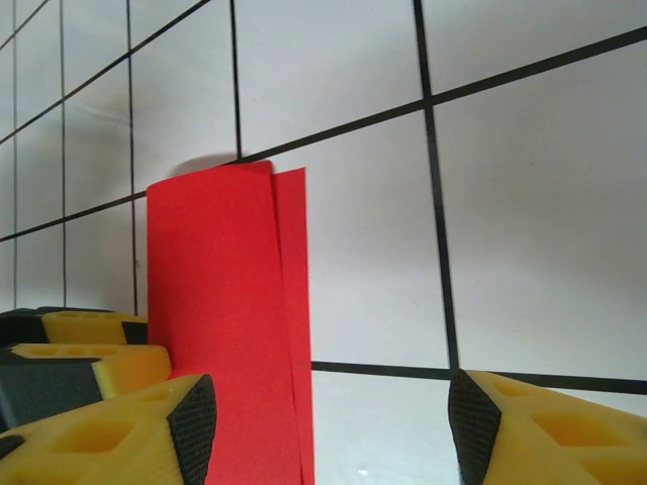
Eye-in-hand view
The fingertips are 6.4 cm off the floor.
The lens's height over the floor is 14.3 cm.
